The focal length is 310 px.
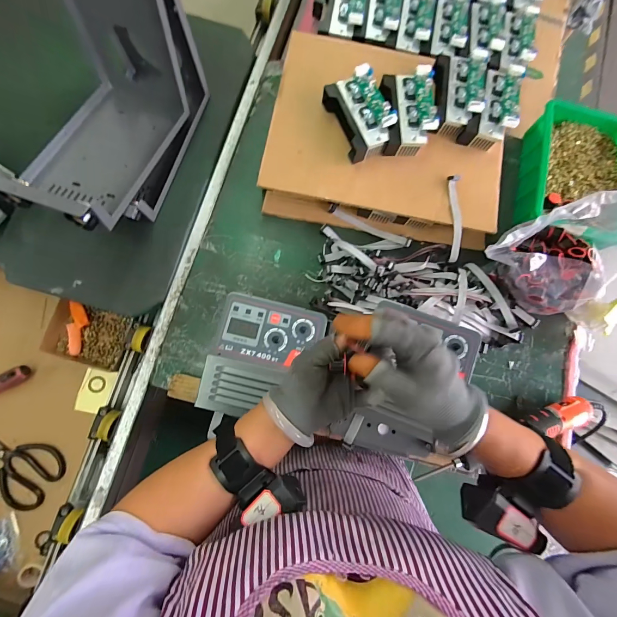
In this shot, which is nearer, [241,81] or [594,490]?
[594,490]

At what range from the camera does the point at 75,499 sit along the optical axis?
1.679 ft

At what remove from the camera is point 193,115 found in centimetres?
56.7

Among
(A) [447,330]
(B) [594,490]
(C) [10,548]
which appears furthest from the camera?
(C) [10,548]

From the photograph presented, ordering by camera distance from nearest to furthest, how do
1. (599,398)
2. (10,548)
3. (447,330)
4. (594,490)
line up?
(594,490) < (447,330) < (10,548) < (599,398)

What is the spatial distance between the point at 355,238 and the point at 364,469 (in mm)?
377

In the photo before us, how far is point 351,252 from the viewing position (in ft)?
1.765

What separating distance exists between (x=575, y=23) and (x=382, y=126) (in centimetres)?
147.3

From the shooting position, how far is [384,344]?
0.818 ft

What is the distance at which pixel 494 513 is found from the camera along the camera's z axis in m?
0.252

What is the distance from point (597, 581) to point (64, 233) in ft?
2.451

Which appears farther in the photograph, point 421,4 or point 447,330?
point 421,4

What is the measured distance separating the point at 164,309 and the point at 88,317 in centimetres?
16.8

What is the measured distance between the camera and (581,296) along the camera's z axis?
18.28 inches

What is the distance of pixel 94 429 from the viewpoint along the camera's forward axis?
50.9 centimetres

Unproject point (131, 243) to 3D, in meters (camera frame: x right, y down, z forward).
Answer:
(-0.302, -0.111, 0.532)

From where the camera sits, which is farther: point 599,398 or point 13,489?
point 599,398

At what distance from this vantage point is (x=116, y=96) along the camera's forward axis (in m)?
0.558

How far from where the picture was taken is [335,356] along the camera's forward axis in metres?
0.316

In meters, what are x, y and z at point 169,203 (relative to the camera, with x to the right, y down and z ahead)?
(-0.245, -0.184, 0.549)

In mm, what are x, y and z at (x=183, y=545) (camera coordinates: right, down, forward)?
(-107, 205, 269)

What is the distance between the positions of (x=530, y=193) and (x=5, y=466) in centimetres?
101.9

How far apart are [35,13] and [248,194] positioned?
697 mm
